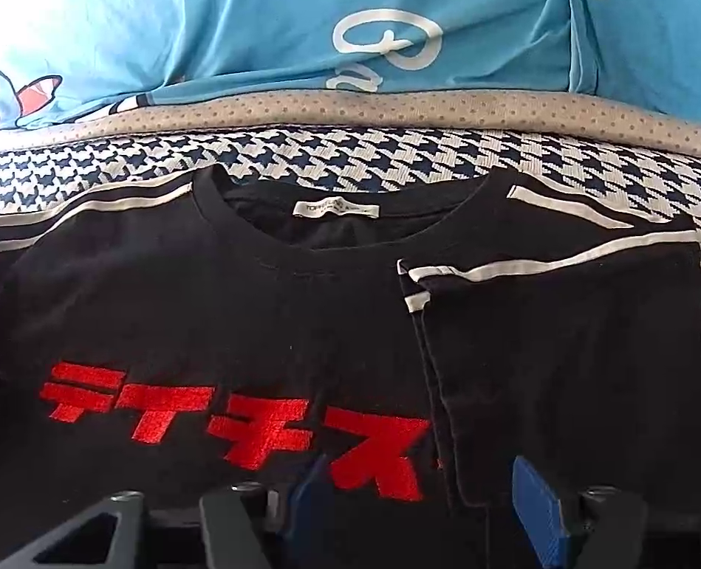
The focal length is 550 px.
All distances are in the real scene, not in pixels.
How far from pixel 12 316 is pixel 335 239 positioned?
0.173m

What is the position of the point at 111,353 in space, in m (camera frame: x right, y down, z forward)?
(-0.107, 0.028, 0.228)

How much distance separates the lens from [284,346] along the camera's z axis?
0.718 ft

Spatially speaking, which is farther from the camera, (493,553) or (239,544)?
(493,553)

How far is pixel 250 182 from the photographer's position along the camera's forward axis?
11.60 inches

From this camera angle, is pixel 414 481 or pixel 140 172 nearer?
pixel 414 481

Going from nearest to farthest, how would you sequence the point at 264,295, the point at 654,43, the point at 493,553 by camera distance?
the point at 493,553, the point at 264,295, the point at 654,43

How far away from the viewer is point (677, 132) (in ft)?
0.990

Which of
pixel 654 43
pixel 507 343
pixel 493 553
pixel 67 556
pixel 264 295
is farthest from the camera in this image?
pixel 654 43

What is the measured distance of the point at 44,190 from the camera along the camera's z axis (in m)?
0.346

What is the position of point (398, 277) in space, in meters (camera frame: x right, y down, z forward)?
(0.020, -0.003, 0.235)

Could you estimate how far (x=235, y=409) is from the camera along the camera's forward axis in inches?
7.92

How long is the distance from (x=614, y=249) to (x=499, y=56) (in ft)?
0.576

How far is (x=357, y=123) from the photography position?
0.347 metres

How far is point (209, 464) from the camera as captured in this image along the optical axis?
186 mm

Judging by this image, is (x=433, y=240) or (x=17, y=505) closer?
(x=17, y=505)

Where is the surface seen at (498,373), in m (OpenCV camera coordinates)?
(0.055, 0.033, 0.197)

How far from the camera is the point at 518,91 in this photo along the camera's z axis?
33.2cm

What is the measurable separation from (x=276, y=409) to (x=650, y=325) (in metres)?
0.154

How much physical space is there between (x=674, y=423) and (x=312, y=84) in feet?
0.996

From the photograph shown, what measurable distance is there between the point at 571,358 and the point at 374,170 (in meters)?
0.160

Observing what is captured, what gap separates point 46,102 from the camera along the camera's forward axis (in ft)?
1.404

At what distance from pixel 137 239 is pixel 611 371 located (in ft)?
0.771
